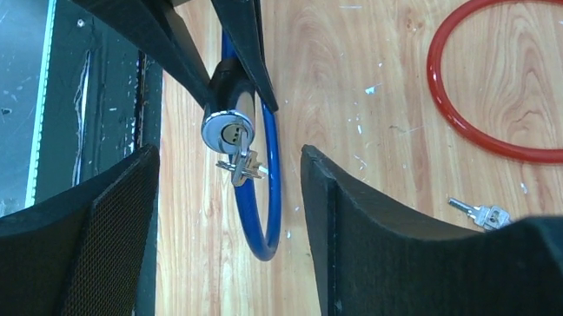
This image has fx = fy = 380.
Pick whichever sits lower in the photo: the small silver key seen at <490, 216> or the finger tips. The small silver key seen at <490, 216>.
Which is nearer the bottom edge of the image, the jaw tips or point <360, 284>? Point <360, 284>.
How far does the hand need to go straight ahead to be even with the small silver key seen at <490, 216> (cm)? 5.8cm.
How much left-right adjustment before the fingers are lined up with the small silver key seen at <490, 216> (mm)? 226mm right.
